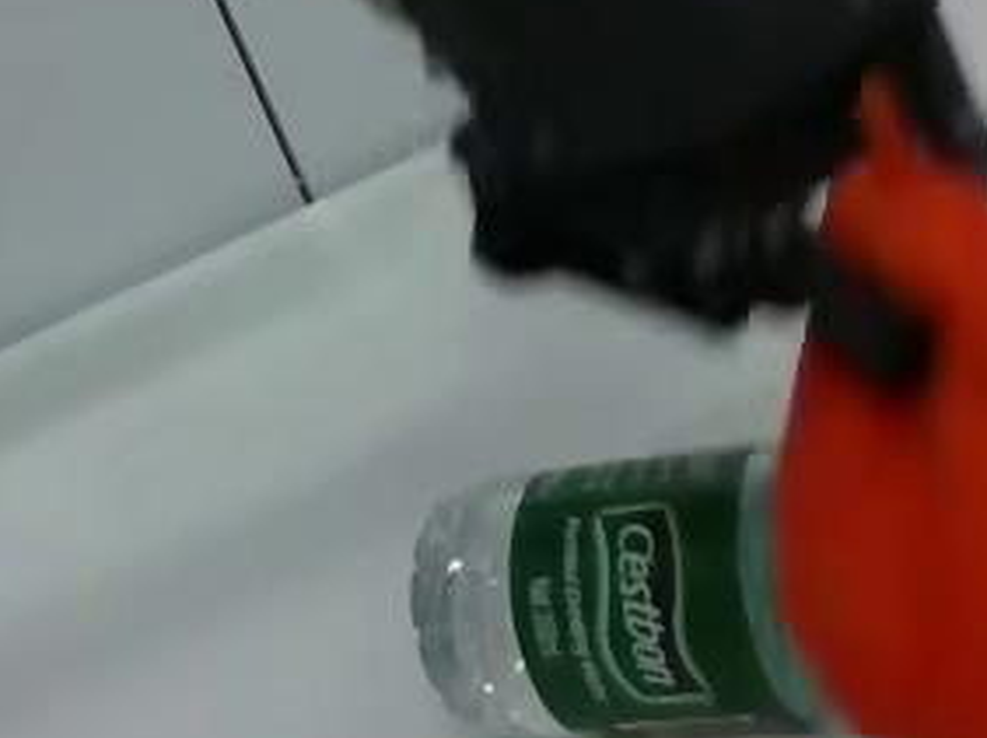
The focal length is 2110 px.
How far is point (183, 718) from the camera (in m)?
0.56
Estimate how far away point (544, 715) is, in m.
0.46
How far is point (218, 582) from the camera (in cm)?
62.7
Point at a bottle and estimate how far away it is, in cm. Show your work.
Location: (586, 599)
Edges: (591, 465), (621, 730)
Size in the image = √((621 - 591)² + (730 - 465)²) = 267 px
Actual size ≈ 5.7 cm
Distance = focal length · actual size / size in the image = 2110 · 5.7 / 267 = 45.0 cm
